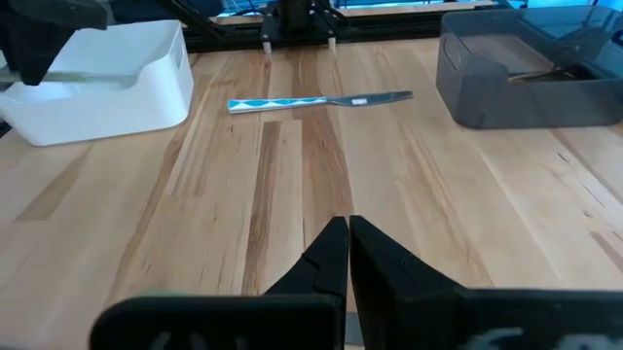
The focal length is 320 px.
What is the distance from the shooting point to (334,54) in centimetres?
50.0

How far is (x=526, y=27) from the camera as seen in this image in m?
0.47

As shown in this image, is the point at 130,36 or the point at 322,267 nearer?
the point at 322,267

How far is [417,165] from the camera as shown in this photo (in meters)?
0.31

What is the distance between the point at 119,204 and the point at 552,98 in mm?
430

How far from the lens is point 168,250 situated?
250mm

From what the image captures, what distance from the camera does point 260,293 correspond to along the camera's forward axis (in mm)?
221

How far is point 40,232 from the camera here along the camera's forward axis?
26.7 cm

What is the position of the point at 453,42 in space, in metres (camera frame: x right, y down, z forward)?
(0.147, -0.145, 0.340)

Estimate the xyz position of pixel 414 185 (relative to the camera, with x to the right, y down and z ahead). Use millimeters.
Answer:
(88, 9, 289)

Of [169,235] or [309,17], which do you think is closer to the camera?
[169,235]

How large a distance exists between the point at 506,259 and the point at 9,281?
1.217ft

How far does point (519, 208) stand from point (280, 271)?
0.20 metres

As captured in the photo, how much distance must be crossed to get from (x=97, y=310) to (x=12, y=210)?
0.520 ft

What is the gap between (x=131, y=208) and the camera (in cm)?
28.4

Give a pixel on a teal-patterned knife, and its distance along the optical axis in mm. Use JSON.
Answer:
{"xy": [321, 102], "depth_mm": 396}

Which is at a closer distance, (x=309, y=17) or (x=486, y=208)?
(x=486, y=208)

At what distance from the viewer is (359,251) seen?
0.268ft
